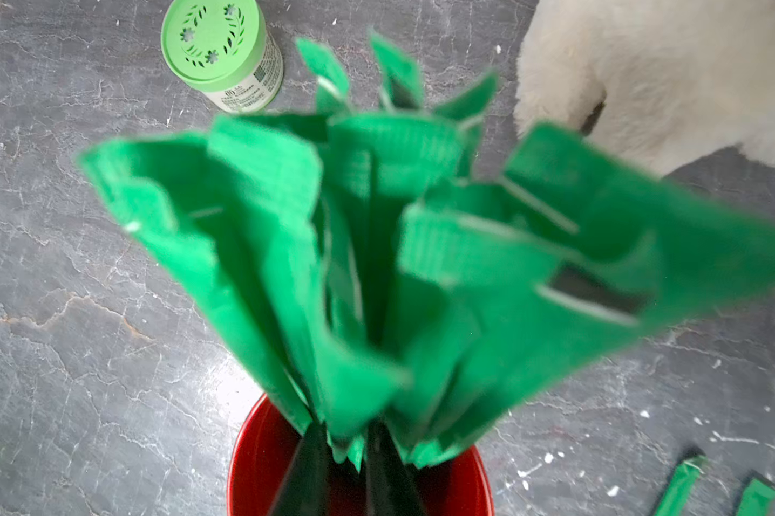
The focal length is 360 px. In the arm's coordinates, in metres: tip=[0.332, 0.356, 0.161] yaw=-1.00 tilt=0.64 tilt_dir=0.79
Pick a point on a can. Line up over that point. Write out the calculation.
Can: pixel (255, 468)
Where the gripper would land: (388, 351)
Offset right in the picture: about -0.046 m
Offset up in the picture: about -0.027 m
Picture right, in the arm's axes = (cos(yaw), sin(yaw)) = (cos(-1.00), sin(-1.00)) = (0.540, -0.841)
Picture up, in the arm's axes = (-sin(yaw), cos(yaw)) = (0.841, 0.540)
Move = offset right * picture right + offset up * picture up = -0.046 * (0.540, -0.841) + (-0.027) * (0.841, 0.540) = (-0.048, 0.024) m
Target = tip + move = (0.332, 0.356) + (-0.048, 0.024) = (0.284, 0.380) m
Distance to move = sqrt((-0.048)^2 + 0.024^2) = 0.054 m
Already lined up (within 0.02 m)? 0.054 >= 0.02, so no
